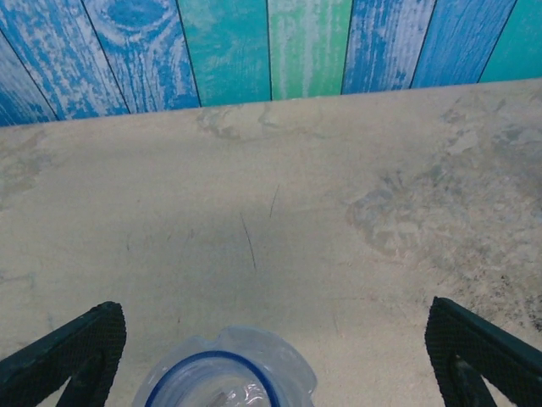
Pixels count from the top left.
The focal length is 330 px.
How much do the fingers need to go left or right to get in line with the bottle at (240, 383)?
8mm to the left

